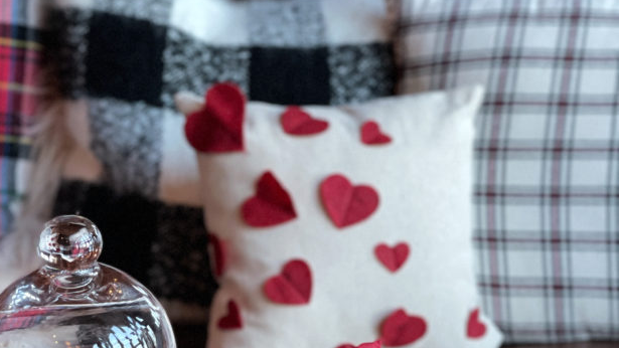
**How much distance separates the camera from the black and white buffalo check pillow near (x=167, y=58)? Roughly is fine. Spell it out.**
Six feet.

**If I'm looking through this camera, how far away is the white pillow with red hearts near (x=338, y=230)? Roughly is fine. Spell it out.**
Six feet.

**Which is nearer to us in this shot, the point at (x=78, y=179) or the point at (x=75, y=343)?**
The point at (x=75, y=343).

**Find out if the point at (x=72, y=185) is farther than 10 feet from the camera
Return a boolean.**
False

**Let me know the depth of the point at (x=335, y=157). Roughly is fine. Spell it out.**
Six feet.

